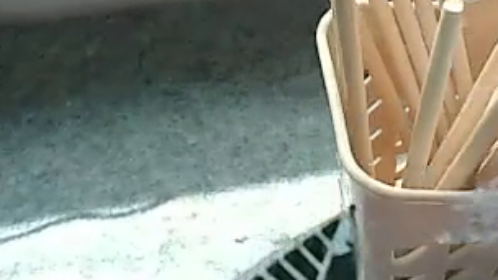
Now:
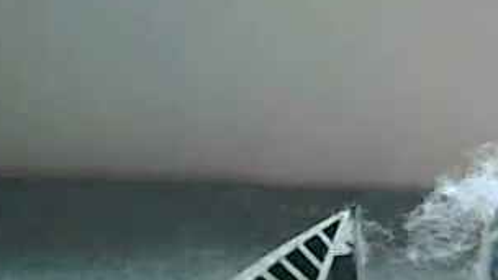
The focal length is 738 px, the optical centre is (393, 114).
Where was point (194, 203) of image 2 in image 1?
out of view
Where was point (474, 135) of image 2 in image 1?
out of view
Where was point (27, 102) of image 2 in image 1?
out of view
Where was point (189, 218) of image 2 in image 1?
out of view
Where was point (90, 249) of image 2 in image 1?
out of view
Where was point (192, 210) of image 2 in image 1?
out of view
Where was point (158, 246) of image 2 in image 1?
out of view
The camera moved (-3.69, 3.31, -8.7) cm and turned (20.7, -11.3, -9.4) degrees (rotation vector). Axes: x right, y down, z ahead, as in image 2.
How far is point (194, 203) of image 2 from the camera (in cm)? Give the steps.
Same point in image 1: out of view, so can't triangulate
Depth by eye ≈ 54.2 cm
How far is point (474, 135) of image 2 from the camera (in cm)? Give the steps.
Same point in image 1: out of view, so can't triangulate
Depth by eye ≈ 55.2 cm
